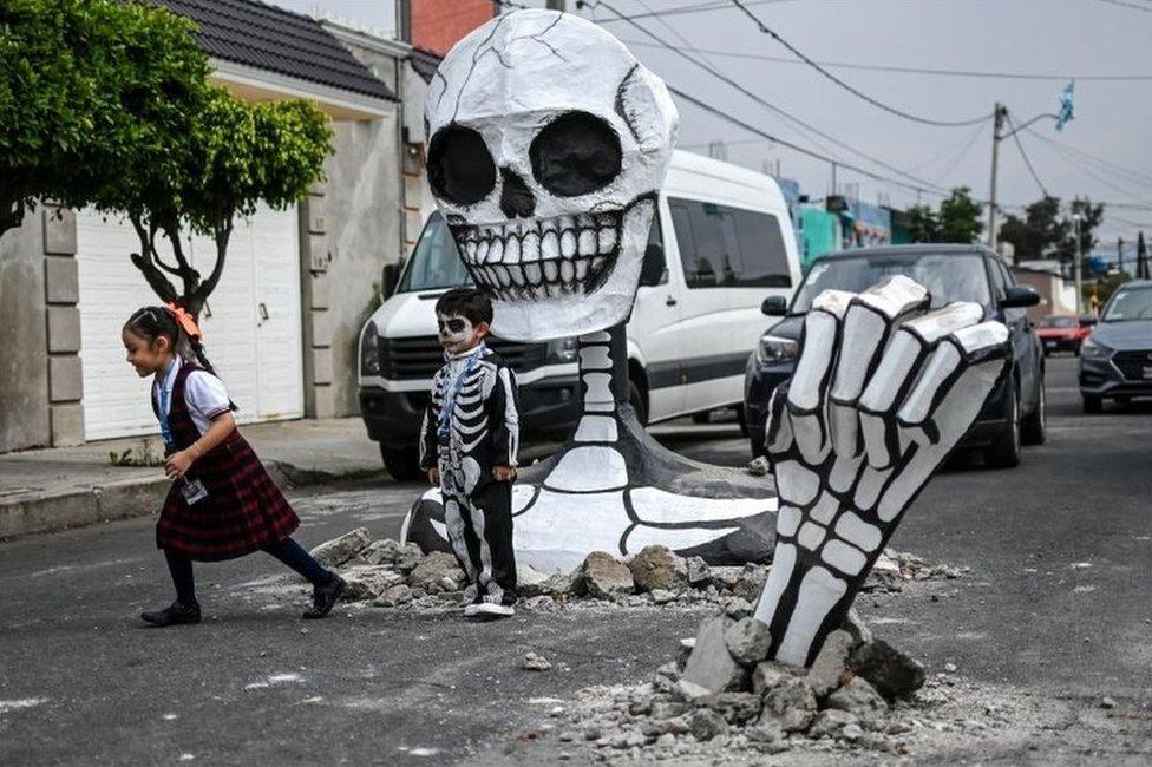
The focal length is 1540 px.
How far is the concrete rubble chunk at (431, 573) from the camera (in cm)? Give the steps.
Opposite edges: (407, 576), (463, 576)
Real size ≈ 24.6 cm
Size in the image = 463 - 407 = 56 px
Distance = focal length × real size / size in the image = 1540 × 24.6 / 56 = 676.5 cm
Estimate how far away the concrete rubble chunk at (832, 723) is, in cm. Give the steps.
Opposite edges: (808, 734), (862, 731)
Real size ≈ 14.6 cm
Size in the image = √((862 - 808)² + (734 - 731)²) = 54 px
Distance = focal length × real size / size in the image = 1540 × 14.6 / 54 = 416.4 cm
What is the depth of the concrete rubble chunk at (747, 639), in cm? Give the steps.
Opposite edges: (747, 617), (747, 667)
Real size ≈ 14.4 cm
Size in the image = 667 - 617 = 50 px
Distance = focal length × real size / size in the image = 1540 × 14.4 / 50 = 443.5 cm
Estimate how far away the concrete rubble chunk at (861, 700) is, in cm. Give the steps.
Opposite edges: (829, 695), (887, 713)
Real size ≈ 16.9 cm
Size in the image = √((887 - 829)² + (713 - 695)²) = 61 px
Distance = focal length × real size / size in the image = 1540 × 16.9 / 61 = 426.7 cm
